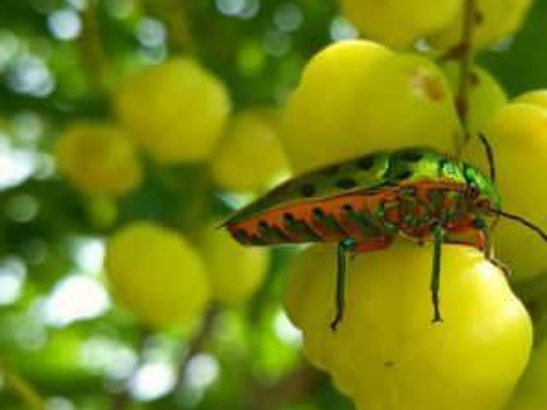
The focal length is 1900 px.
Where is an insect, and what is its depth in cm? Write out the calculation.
Position in the image: (381, 207)
Edges: (222, 226), (540, 229)
Apparent size = √((540 − 222)² + (229 − 226)²) = 318 px
Real size ≈ 2.4 cm
Distance from the camera = focal length × real size ÷ apparent size = 1900 × 2.4 ÷ 318 = 14.3 cm
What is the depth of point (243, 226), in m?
0.15
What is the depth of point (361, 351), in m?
0.15
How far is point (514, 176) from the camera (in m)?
0.16
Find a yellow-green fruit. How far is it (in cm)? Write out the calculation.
Position in the image: (407, 338)
Edges: (287, 285), (516, 379)
Apparent size = √((516 − 287)² + (379 − 285)²) = 248 px
Real size ≈ 1.9 cm
Distance from the camera = focal length × real size ÷ apparent size = 1900 × 1.9 ÷ 248 = 14.6 cm
